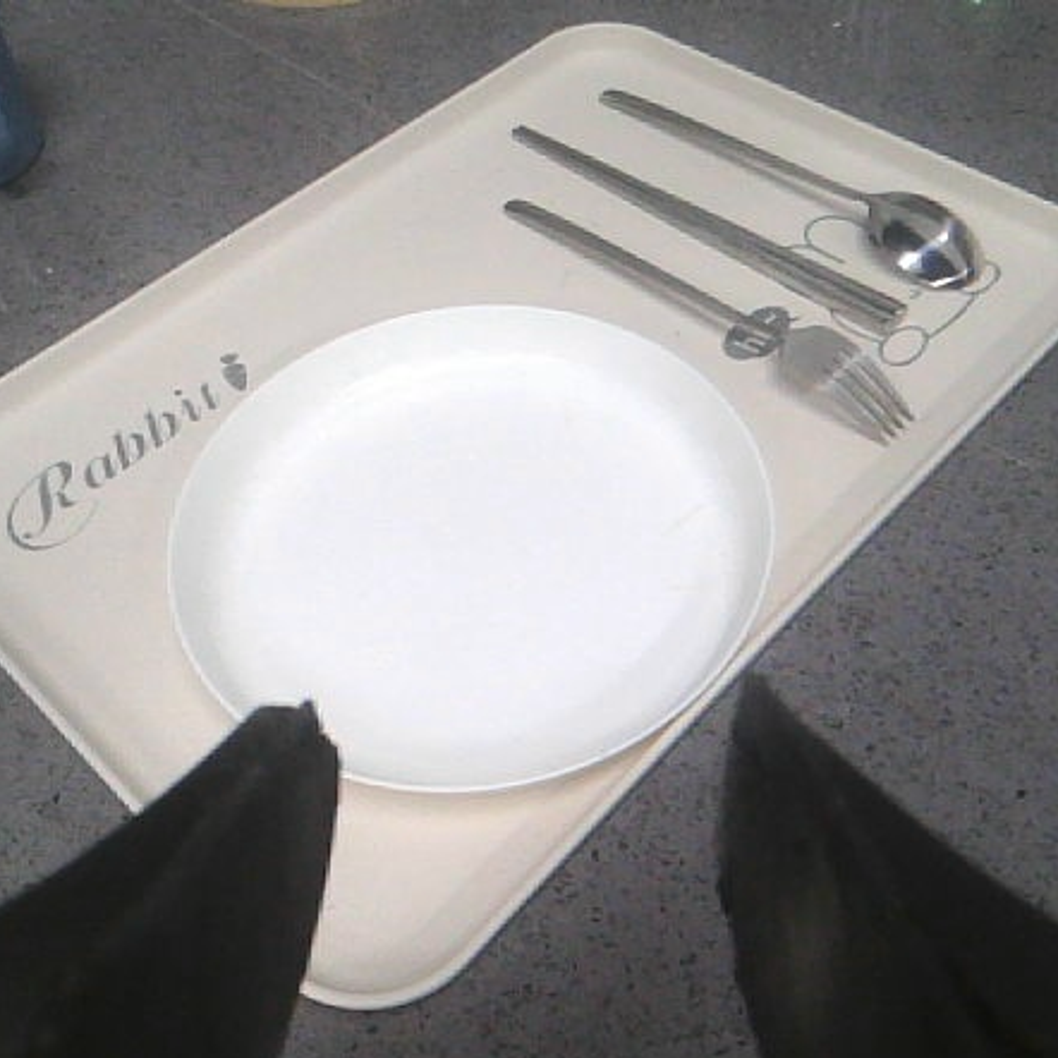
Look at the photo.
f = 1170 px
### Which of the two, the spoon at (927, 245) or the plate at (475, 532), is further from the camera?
The spoon

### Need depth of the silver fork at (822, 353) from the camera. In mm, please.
418 mm

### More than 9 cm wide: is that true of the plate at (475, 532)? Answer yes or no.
Yes

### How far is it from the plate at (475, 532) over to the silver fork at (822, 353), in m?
0.144 m

